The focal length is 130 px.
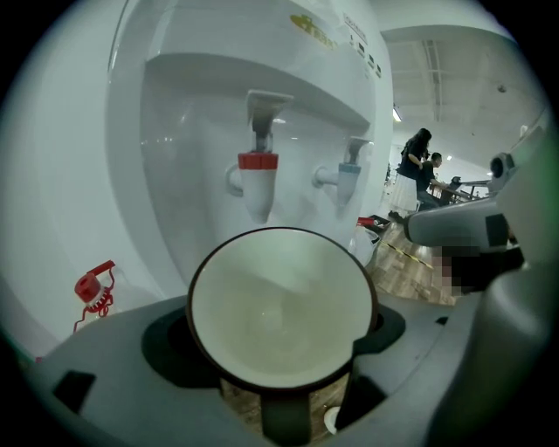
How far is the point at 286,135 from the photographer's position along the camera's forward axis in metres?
0.115

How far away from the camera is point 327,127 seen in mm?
136

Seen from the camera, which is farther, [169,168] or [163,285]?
[163,285]

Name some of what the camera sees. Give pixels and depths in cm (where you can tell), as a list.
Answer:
- tall white plastic water dispenser (262, 96)
- blue-collared tap (348, 175): 12.4 cm

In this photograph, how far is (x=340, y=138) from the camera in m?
0.153

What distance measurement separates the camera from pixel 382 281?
2.530ft

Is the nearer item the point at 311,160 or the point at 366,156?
the point at 311,160

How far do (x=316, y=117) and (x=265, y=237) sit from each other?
142 mm

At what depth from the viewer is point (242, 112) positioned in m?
0.085

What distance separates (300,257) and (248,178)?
0.203ft

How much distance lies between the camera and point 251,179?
6.8 centimetres

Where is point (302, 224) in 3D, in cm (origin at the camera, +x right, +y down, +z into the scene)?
(3.2, 0.2, 18.2)

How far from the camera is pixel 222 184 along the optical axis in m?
0.102

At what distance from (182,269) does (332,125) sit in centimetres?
23.3

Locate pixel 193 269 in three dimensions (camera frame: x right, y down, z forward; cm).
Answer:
(-8.6, 4.6, 11.3)

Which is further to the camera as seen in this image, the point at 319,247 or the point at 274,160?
the point at 319,247

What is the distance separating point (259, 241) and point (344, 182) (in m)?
0.108

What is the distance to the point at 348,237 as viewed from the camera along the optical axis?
0.234m
